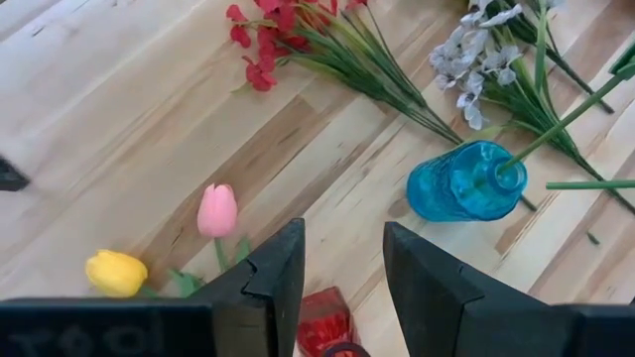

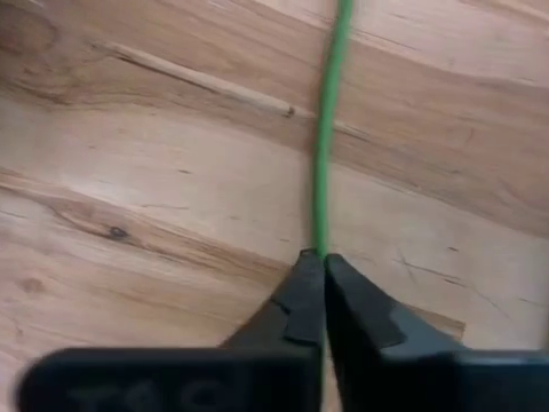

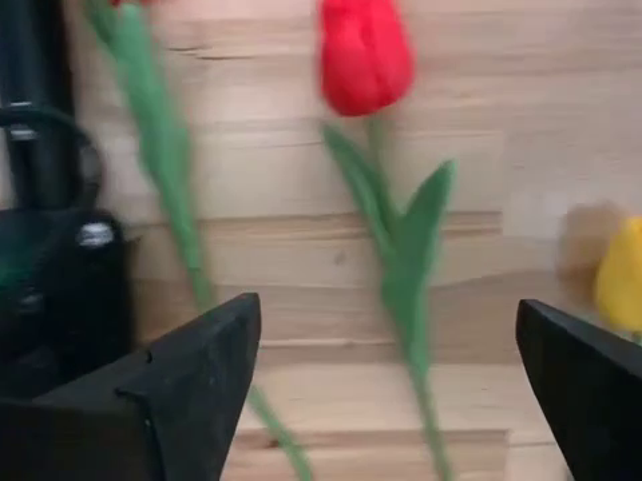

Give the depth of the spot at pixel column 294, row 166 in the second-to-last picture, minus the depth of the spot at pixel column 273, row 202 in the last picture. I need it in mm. -83
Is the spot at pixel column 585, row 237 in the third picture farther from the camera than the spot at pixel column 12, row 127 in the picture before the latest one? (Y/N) Y
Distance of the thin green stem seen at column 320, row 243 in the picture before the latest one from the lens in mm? 101
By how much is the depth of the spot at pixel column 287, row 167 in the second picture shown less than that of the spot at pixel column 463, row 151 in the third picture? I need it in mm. 70
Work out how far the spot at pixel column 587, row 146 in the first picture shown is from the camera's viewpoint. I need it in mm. 361
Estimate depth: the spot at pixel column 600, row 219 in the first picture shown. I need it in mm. 350
